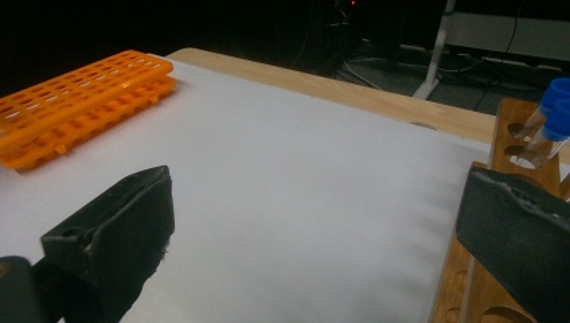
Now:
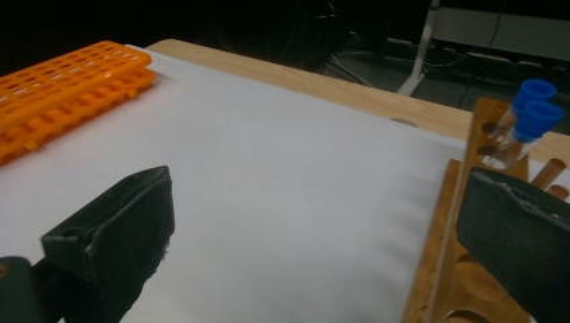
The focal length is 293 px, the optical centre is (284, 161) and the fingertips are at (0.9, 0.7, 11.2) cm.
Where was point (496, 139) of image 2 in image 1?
[523, 139]
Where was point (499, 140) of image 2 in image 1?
[527, 140]
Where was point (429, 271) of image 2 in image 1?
[456, 272]
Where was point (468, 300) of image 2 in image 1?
[504, 296]
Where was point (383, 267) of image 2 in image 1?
[406, 269]
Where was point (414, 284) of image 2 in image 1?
[441, 286]
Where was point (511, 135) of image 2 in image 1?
[540, 134]
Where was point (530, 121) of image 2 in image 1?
[561, 119]
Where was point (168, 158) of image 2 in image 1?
[185, 161]
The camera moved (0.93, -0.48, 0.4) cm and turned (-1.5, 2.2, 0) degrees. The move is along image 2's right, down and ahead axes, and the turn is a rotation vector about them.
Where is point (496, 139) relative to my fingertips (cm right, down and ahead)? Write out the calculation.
Match in image 1: (523, 139)
Lens distortion: small
With the camera's turn undone = (523, 139) rotated by (1.5, -2.2, 0) degrees = (505, 132)
Parallax in x = 505 − 496 = 9 px, too small to triangulate
Depth ≈ 19.7 cm
Right of the camera = (x − centre x) × depth ÷ focal length = (496 − 284) × 19.7 ÷ 293 = 14.3 cm
Down from the camera = (y − centre y) × depth ÷ focal length = (139 − 161) × 19.7 ÷ 293 = -1.5 cm
From the fingertips = (right, down, depth) − fingertips = (14.3, -1.5, 19.7) − (0.9, 0.7, 11.2) = (13.4, -2.2, 8.5) cm
If I closed now, would that point be between the fingertips? no
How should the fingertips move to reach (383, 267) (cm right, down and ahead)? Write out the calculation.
Match in image 1: (406, 269)
Lens distortion: small
With the camera's turn undone = (406, 269) rotated by (1.5, -2.2, 0) degrees = (392, 259)
Parallax in x = 392 − 383 = 9 px, too small to triangulate
Depth ≈ 22.4 cm
Right of the camera = (x − centre x) × depth ÷ focal length = (383 − 284) × 22.4 ÷ 293 = 7.6 cm
Down from the camera = (y − centre y) × depth ÷ focal length = (267 − 161) × 22.4 ÷ 293 = 8.1 cm
From the fingertips = (right, down, depth) − fingertips = (7.6, 8.1, 22.4) − (0.9, 0.7, 11.2) = (6.7, 7.4, 11.2) cm
If I closed now, would that point be between the fingertips? no
